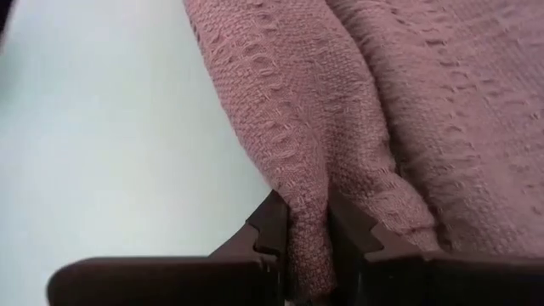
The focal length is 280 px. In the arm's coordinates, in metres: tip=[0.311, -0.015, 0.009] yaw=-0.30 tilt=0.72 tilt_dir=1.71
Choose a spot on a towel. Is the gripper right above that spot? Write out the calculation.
Towel: at (310, 223)
Spot straight below the gripper: (299, 200)
Offset right in the picture ~ 0.008 m
Offset up in the picture ~ -0.009 m
Picture right, in the arm's axes = (cos(yaw), sin(yaw)) = (cos(-0.30), sin(-0.30)) = (0.955, -0.296)
Picture up, in the arm's axes = (-sin(yaw), cos(yaw)) = (0.296, 0.955)
Move = offset right * picture right + offset up * picture up = 0.008 * (0.955, -0.296) + (-0.009) * (0.296, 0.955) = (0.005, -0.011) m
Target = tip + move = (0.311, -0.015) + (0.005, -0.011) = (0.316, -0.026) m
Distance to move = sqrt(0.005**2 + (-0.011)**2) = 0.012 m
Lined up (within 0.02 m)? 0.012 < 0.02, so yes
